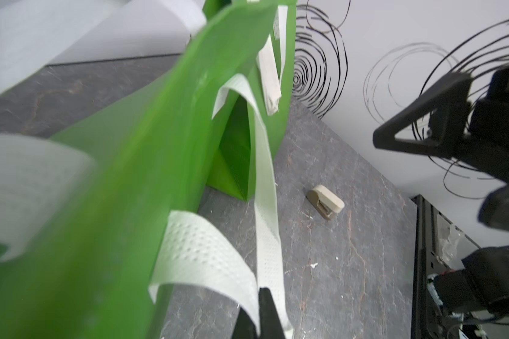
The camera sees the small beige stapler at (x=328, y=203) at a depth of 38.2 centimeters.
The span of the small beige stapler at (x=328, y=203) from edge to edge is 4.2 centimeters.
